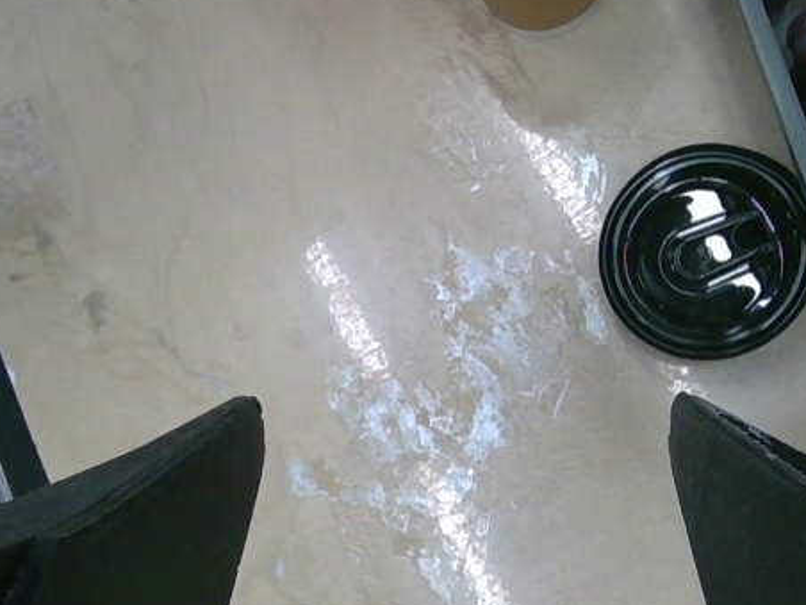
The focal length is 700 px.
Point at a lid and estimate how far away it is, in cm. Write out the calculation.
Location: (708, 243)
Edges: (673, 153), (741, 352)
Size in the image = sqrt((741 - 673)^2 + (352 - 153)^2) = 210 px
Actual size: about 8.8 cm
Depth = focal length * actual size / size in the image = 700 * 8.8 / 210 = 29.3 cm
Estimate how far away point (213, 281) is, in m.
0.386
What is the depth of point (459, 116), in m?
0.363
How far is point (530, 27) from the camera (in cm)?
35.0
